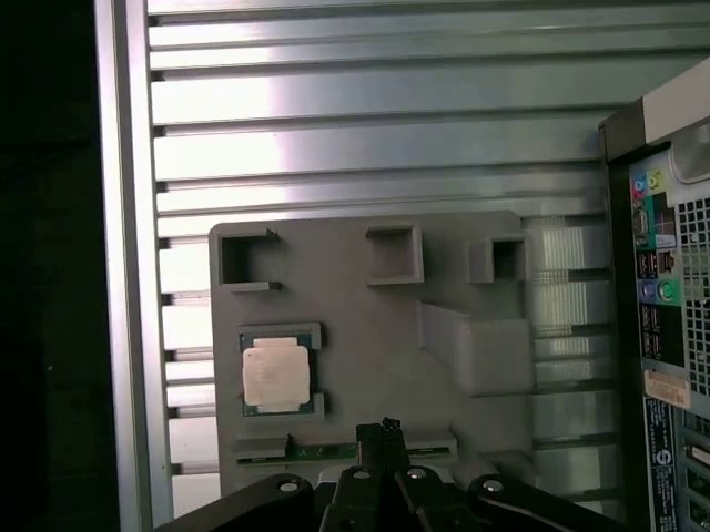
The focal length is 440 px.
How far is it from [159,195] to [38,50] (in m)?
1.166

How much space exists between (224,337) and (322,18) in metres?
0.237

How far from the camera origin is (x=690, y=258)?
0.252 metres

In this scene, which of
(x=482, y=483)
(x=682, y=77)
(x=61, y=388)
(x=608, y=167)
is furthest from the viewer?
(x=61, y=388)

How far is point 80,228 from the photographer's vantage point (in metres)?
1.116

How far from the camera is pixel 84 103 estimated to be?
1.117 metres

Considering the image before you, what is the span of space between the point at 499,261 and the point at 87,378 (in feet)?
3.792

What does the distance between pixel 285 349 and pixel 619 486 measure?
25.8cm

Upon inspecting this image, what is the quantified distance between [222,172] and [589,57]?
10.98 inches

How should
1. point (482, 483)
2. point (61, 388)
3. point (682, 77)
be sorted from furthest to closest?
point (61, 388) > point (682, 77) > point (482, 483)

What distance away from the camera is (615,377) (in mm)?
306

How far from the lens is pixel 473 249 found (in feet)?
0.960

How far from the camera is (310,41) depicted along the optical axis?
0.314 m

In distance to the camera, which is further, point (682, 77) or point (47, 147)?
point (47, 147)

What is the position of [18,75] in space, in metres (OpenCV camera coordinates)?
(-0.855, -0.498, 1.114)

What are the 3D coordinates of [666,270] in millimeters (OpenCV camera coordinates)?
(195, 0, 271)

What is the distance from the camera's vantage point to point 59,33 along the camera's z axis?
1.119 m

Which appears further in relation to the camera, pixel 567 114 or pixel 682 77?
pixel 567 114

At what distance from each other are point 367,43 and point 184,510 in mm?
356

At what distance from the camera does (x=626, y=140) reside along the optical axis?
0.278 metres

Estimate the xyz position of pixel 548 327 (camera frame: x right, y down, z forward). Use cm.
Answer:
(14.0, 4.1, 31.4)

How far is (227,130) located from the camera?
312 millimetres

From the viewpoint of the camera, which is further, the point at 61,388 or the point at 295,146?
the point at 61,388
